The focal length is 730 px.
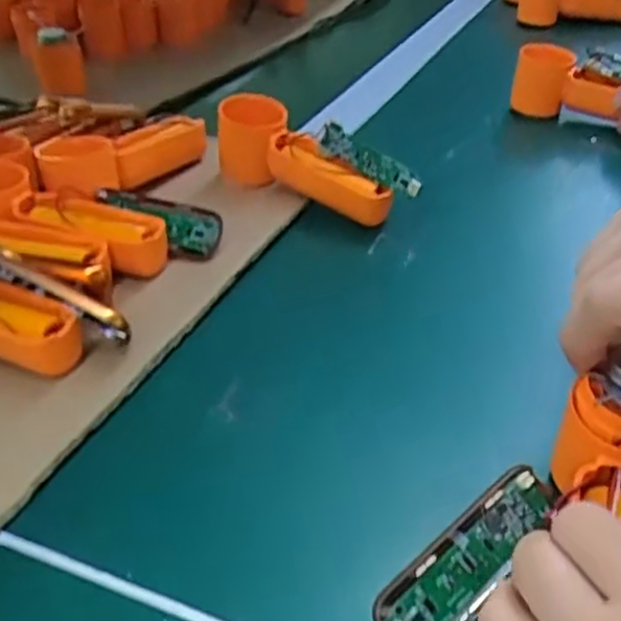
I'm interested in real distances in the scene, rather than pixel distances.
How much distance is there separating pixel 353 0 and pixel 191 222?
1.918 feet

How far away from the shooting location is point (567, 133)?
58.1 centimetres

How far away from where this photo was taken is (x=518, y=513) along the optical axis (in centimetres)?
25.8

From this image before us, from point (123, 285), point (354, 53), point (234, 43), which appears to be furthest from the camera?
point (354, 53)

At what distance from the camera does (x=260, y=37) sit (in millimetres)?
848

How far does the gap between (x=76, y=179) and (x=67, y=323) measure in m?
0.146

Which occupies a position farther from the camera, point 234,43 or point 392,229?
point 234,43

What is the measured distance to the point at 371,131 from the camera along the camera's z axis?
0.607m

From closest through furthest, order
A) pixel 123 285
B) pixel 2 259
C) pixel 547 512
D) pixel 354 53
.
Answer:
pixel 547 512 < pixel 2 259 < pixel 123 285 < pixel 354 53

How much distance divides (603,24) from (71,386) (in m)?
0.678

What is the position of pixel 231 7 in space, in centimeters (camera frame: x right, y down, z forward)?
(-8.4, -32.6, 82.5)

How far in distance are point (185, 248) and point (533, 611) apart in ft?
0.956

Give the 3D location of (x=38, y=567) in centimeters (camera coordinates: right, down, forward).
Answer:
(-10.2, 9.6, 27.1)

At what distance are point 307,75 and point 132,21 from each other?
211 millimetres

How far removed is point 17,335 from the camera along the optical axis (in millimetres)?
330

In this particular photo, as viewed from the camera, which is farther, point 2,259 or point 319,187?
point 319,187

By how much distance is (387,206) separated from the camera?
45.4 cm

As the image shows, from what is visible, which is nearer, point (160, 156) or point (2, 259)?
point (2, 259)

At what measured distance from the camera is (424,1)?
1.090m

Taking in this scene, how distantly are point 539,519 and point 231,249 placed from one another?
0.780ft

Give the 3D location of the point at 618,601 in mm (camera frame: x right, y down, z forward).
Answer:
(76, 72, 172)

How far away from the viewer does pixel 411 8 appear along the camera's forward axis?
1.044m

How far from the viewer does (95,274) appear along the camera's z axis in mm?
376
